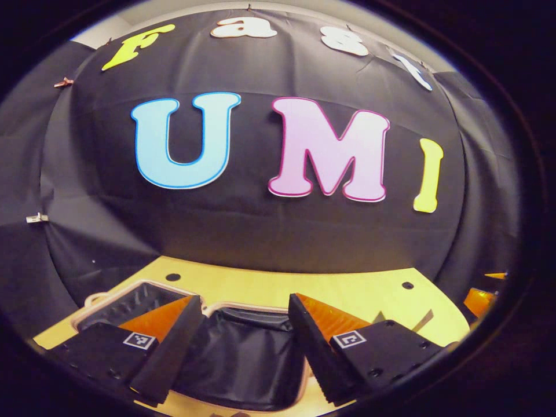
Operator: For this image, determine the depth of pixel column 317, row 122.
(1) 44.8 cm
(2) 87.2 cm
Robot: 1
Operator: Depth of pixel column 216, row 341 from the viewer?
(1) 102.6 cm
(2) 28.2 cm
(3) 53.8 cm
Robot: 2
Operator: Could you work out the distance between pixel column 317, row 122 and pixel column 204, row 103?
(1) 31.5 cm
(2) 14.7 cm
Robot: 1
